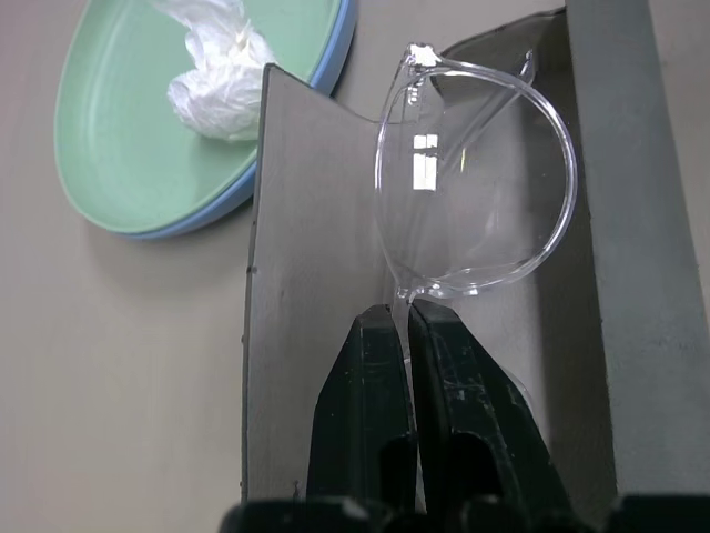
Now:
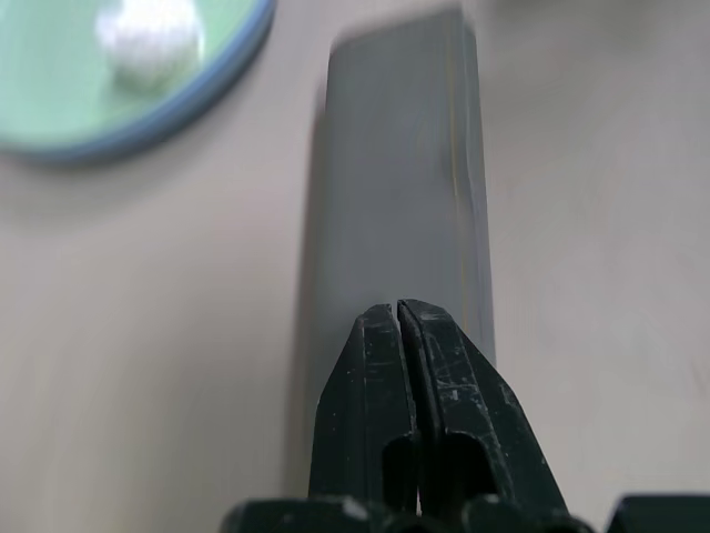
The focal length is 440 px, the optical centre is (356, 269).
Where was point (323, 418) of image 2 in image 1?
on the gripper
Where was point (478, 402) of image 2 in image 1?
on the gripper
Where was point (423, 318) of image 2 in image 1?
on the gripper
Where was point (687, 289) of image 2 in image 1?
out of view
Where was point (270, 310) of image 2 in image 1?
hidden
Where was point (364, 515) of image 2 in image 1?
on the gripper
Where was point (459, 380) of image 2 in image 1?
on the gripper
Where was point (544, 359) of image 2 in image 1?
out of view
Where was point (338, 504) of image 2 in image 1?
on the gripper
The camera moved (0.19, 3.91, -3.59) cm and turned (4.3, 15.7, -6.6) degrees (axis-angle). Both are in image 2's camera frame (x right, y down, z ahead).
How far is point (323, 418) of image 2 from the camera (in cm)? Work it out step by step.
In image 1: it moves with the camera, so can't triangulate
Depth ≈ 6.4 cm
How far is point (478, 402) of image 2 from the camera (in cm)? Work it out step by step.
In image 1: it moves with the camera, so can't triangulate
Depth ≈ 6.4 cm
